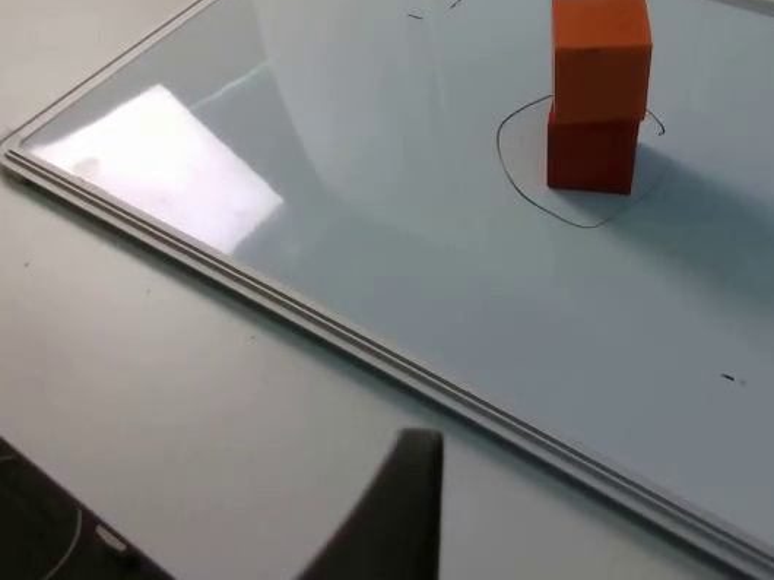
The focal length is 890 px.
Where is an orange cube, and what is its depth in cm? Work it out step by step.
Position in the image: (602, 35)
Edge pixels: (552, 56), (650, 56)
Size in the image = 650 - 552 = 98 px
Actual size ≈ 4.9 cm
Depth = focal length · actual size / size in the image = 890 · 4.9 / 98 = 44.5 cm
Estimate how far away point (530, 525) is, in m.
0.399
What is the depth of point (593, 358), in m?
0.450
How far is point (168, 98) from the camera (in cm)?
61.0
